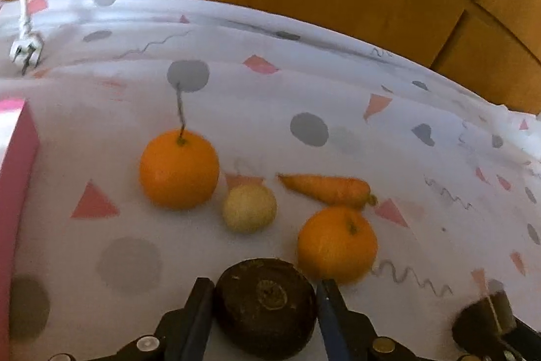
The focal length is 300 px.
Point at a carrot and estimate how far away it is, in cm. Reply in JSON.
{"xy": [329, 189], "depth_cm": 17.6}
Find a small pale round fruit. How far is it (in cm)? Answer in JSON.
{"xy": [250, 208], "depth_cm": 14.2}
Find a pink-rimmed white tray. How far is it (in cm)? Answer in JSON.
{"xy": [13, 227], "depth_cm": 10.3}
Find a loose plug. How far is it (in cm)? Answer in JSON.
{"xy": [25, 50], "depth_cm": 17.2}
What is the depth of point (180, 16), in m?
0.28
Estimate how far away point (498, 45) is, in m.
0.34
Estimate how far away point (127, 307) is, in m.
0.11
